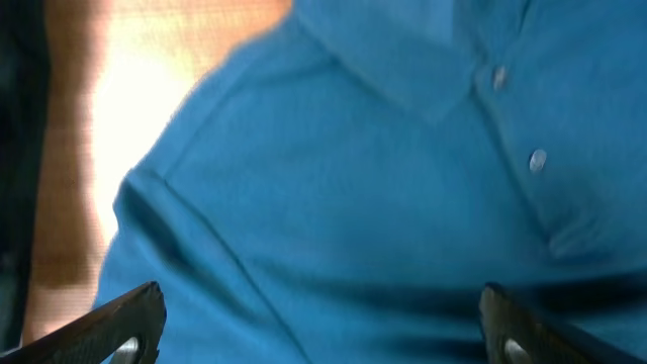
Query: How far is the collar from where the picture was taken? I need it in cm. Reply in plain English.
Result: The estimated depth of the collar from the camera is 21.6 cm.
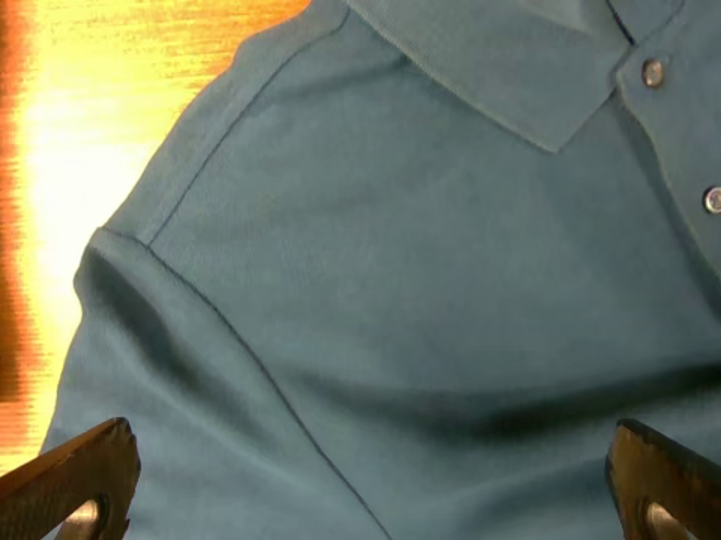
Query: How far is the shirt near x=427, y=269 from where the picture was taken? I need it in cm. Reply in plain English.
Result: The estimated depth of the shirt near x=427, y=269 from the camera is 20.3 cm.
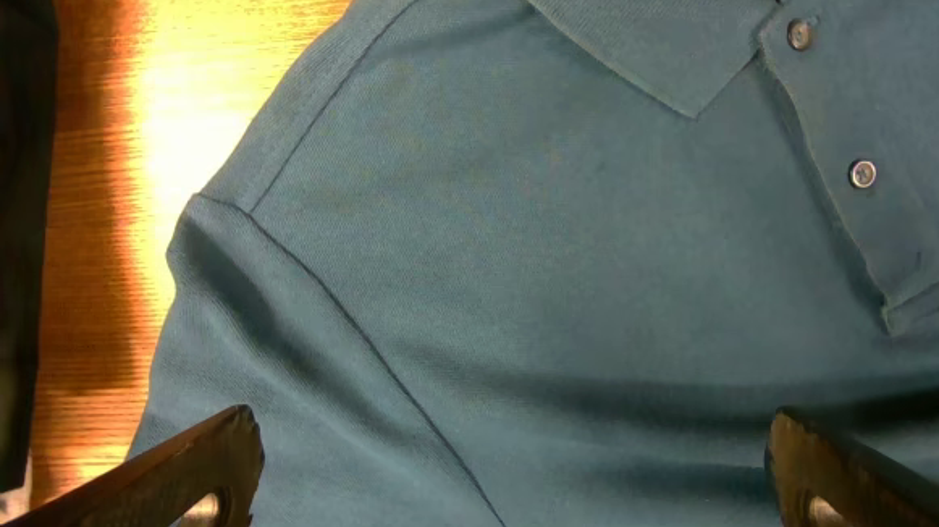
Query: How far is the shirt near x=611, y=210 from where the picture was taken? I need it in cm. Reply in plain English.
Result: The estimated depth of the shirt near x=611, y=210 from the camera is 20.5 cm.
